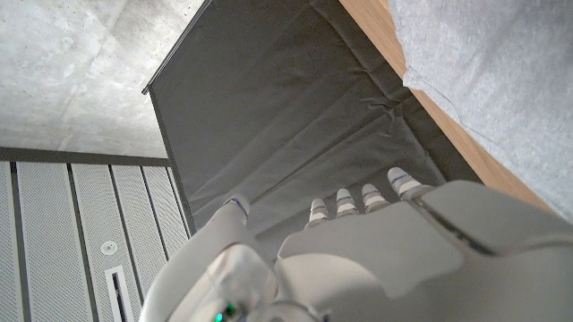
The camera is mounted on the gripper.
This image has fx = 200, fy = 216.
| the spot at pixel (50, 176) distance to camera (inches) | 44.9 |
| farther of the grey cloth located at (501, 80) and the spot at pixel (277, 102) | spot at pixel (277, 102) |
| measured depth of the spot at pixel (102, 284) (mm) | 1072 |
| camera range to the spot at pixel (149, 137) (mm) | 1454 |
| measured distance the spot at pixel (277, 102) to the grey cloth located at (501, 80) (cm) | 50.3 |
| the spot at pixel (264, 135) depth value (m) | 0.638 |
